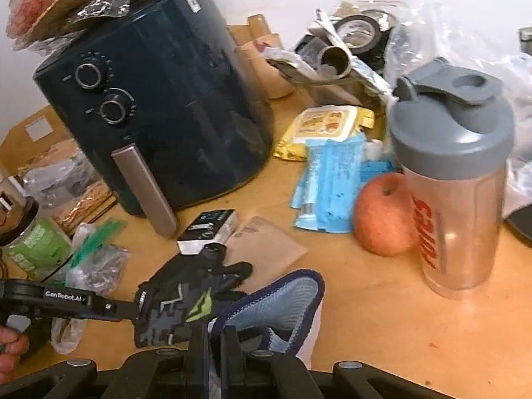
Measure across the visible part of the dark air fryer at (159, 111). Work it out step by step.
True size: about 23.9 cm
Opposite edges: (85, 156), (240, 63)
Apparent size = sqrt((240 - 85)^2 + (156 - 63)^2) = 181 px
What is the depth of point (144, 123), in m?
0.458
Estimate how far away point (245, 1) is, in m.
0.656
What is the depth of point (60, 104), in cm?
46.6
